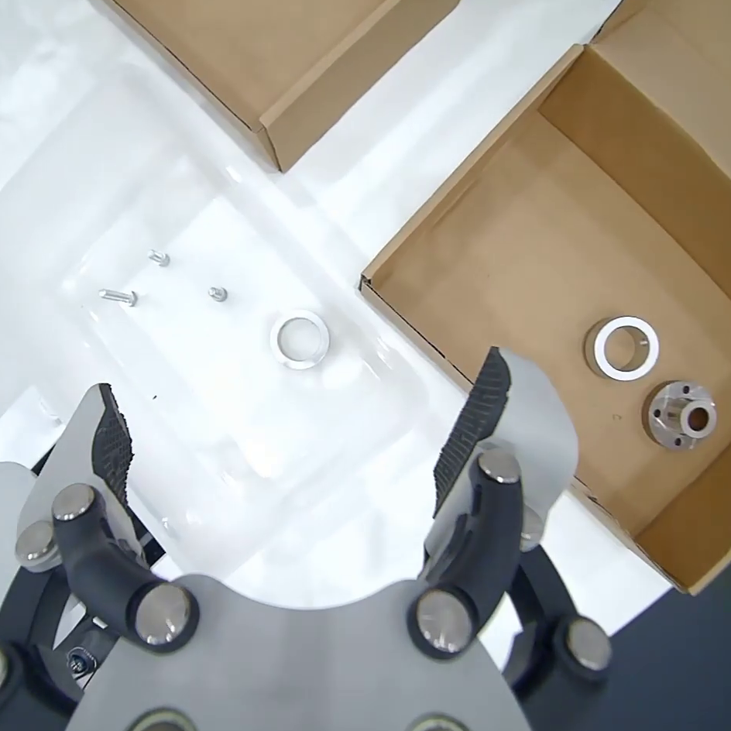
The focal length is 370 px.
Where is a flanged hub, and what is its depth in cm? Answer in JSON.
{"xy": [681, 416], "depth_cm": 26.4}
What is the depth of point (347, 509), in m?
0.327
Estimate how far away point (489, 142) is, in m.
0.230
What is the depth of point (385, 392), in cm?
31.5
